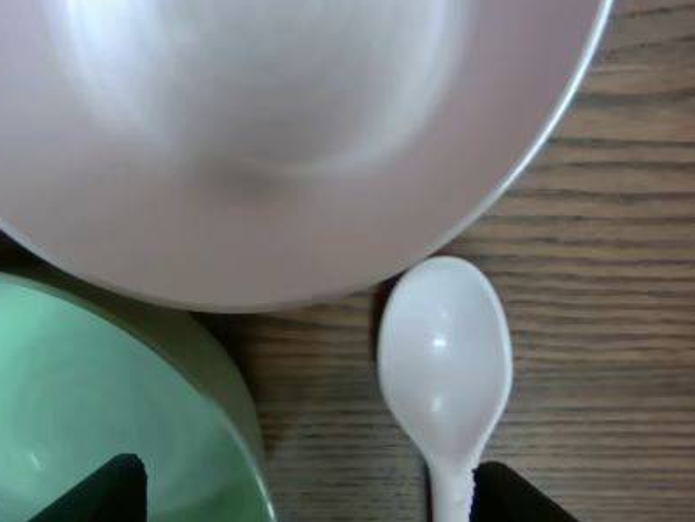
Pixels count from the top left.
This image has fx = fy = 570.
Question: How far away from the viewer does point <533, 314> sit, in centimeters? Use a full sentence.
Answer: Point <533, 314> lies at roughly 14.6 cm from the camera.

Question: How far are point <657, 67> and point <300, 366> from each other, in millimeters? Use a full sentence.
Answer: The real-world distance between point <657, 67> and point <300, 366> is approximately 110 mm.

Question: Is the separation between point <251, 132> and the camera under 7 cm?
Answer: No

